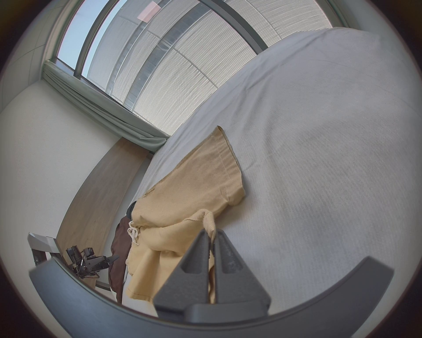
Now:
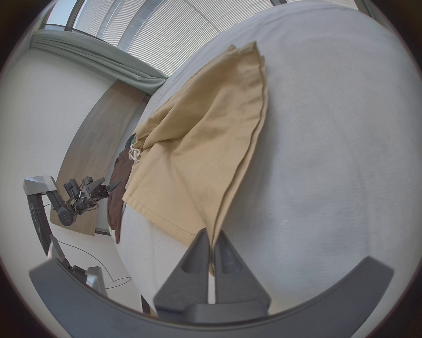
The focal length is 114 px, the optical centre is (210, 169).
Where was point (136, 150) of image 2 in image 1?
[134, 230]
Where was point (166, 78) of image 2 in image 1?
[167, 138]
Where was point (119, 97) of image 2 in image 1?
[124, 155]
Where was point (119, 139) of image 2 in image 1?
[122, 197]
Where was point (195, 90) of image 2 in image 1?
[172, 230]
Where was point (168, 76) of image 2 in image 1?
[168, 135]
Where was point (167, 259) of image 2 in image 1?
out of view
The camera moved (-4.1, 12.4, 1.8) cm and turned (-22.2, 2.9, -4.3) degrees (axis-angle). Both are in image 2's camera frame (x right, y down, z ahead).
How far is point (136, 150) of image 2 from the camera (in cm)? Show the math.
Match in image 1: (134, 230)
Lens distortion: too large to triangulate
Estimated depth ≈ 35.6 cm
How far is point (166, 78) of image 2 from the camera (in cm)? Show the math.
Match in image 1: (167, 138)
Lens distortion: too large to triangulate
Estimated depth ≈ 95.8 cm
